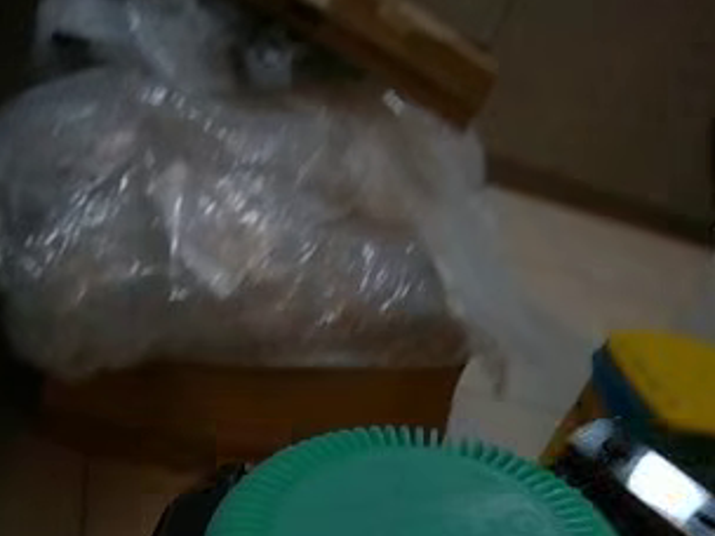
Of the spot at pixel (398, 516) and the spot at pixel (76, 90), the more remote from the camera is the spot at pixel (76, 90).
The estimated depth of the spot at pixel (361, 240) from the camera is 102.6cm.
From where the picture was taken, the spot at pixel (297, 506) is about 7.0cm away.
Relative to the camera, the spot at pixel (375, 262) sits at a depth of 102.4cm.
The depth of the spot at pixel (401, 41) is 105.7cm.
